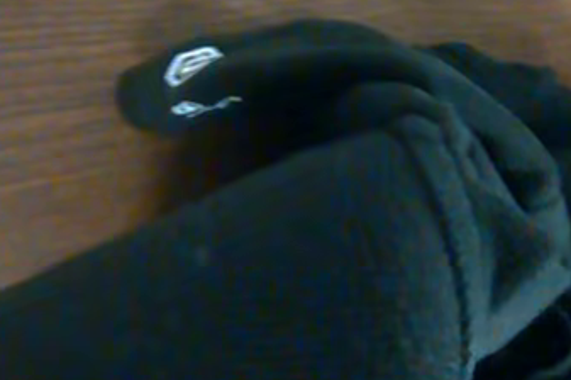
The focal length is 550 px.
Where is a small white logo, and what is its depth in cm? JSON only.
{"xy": [192, 60], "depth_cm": 20.1}
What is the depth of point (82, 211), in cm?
20.3
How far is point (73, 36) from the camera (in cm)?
19.4
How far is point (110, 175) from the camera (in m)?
0.207
